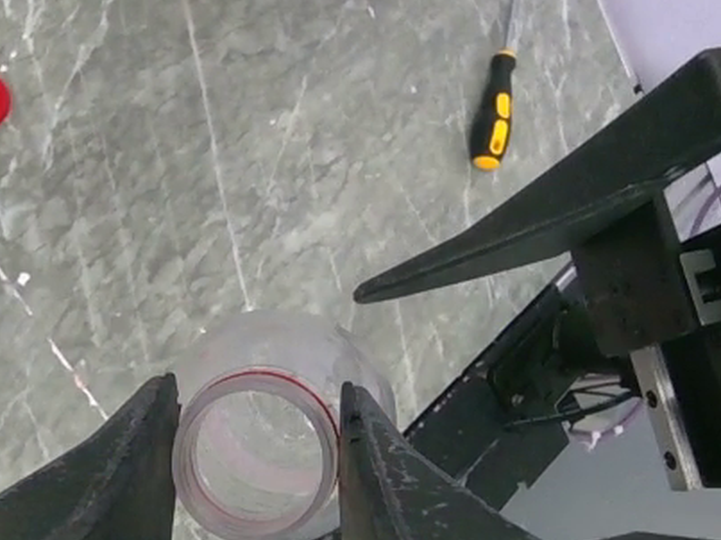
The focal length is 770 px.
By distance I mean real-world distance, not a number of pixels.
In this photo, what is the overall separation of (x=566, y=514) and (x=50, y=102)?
1.801ft

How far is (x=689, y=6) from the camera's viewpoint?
0.777 metres

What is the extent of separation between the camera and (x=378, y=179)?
1.960ft

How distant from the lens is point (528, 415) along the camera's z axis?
2.182 ft

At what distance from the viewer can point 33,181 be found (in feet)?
1.454

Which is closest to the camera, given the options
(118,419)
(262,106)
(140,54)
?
(118,419)

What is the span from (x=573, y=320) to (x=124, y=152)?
1.317 feet

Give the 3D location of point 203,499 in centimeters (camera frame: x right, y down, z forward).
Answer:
(-3.1, 4.5, 14.6)

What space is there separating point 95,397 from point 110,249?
0.301 feet

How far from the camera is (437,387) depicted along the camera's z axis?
24.53 inches

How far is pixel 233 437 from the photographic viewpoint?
15.4 cm

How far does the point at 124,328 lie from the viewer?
47.2 centimetres

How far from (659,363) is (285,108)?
37.0cm

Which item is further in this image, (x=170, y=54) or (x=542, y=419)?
(x=542, y=419)

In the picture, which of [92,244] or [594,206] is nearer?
[594,206]

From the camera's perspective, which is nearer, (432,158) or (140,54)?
(140,54)

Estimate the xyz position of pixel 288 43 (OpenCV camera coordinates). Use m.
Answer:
(-0.052, -0.161, 0.556)

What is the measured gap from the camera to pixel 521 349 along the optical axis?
0.664m

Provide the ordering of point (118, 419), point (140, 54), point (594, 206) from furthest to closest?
1. point (140, 54)
2. point (594, 206)
3. point (118, 419)

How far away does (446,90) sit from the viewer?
2.115ft

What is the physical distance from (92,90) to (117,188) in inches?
2.42

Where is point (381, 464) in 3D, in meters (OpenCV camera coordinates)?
(0.003, 0.025, 0.100)
